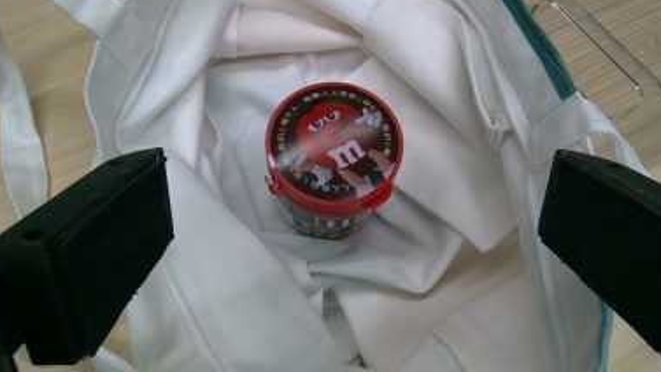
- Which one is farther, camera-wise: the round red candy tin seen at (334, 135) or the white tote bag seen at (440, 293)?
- the white tote bag
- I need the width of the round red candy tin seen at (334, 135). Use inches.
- 2.4 inches
